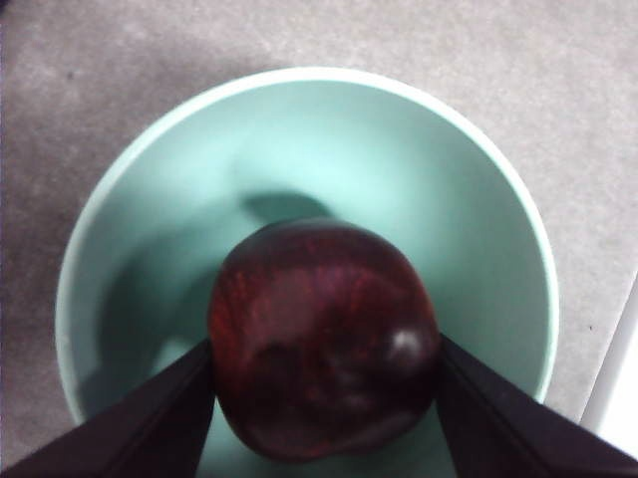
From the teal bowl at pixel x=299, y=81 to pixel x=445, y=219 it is 0.062 meters.
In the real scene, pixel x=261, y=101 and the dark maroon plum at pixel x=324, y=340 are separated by 0.060 meters, point to point.
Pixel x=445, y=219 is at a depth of 0.140 meters.
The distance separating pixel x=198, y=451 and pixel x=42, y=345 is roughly 0.079 meters.
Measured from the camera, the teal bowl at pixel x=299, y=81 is 0.109 meters away.
